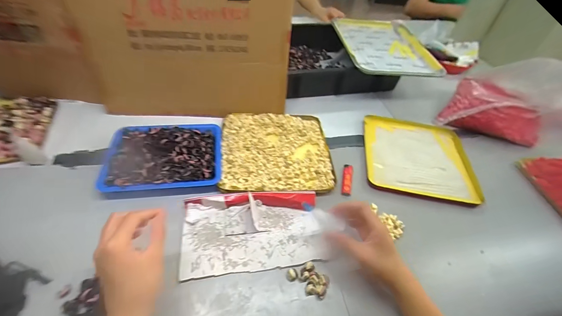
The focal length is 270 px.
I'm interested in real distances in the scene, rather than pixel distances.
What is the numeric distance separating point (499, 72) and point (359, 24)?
43.0cm

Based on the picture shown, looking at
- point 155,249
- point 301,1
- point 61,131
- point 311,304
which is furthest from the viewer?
point 301,1

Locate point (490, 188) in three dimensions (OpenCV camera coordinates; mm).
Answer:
(604, 87, 766)

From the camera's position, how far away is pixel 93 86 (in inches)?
23.08

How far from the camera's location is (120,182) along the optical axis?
1.550ft

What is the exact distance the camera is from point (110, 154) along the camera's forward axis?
51.6cm

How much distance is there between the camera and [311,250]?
44.1 centimetres

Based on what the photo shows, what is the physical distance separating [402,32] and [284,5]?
1.695ft

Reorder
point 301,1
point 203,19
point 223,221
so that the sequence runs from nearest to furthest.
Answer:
1. point 223,221
2. point 203,19
3. point 301,1

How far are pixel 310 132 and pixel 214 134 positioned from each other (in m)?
0.22

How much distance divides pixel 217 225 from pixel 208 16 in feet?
1.34

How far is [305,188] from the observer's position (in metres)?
0.52

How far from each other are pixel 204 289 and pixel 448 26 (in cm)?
118.2

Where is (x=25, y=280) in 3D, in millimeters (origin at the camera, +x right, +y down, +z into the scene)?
(-355, 170, 369)

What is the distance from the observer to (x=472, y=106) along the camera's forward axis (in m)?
0.69

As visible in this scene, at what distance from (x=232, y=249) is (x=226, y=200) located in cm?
8.5

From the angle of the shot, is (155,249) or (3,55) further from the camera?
(3,55)

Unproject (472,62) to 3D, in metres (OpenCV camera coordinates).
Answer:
(0.619, -0.309, 0.858)

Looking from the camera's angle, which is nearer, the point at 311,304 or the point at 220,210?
the point at 311,304

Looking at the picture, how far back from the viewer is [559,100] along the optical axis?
23.49 inches

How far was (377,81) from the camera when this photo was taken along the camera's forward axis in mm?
777

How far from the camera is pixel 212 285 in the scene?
1.286ft

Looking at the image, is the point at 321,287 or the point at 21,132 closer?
the point at 321,287
